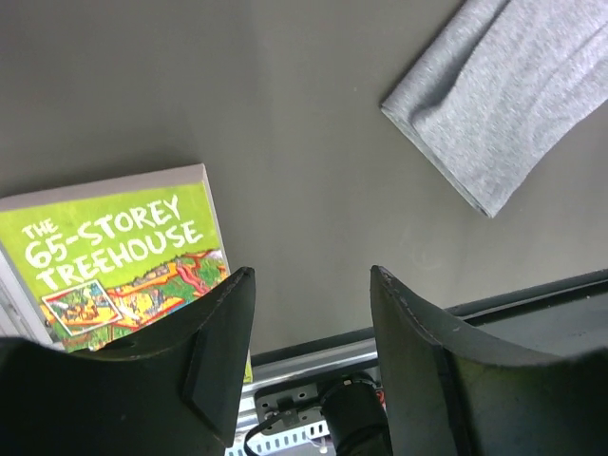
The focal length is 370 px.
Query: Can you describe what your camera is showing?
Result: My two dark gripper fingers are above a grey surface with a green book titled The 65-Storey Treehouse on the left and a folded grey cloth at the upper right.
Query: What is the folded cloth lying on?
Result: The folded cloth is lying on a plain grey surface.
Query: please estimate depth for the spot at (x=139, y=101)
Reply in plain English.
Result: Roughly 230 mm.
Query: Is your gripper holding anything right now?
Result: No, nothing between the fingers
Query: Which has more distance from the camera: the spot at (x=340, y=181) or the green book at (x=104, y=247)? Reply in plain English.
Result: The spot at (x=340, y=181) is the more distant one.
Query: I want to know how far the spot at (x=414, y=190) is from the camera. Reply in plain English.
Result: Roughly 317 mm from the viewpoint.
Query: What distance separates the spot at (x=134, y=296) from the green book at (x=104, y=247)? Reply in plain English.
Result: roughly 45 mm
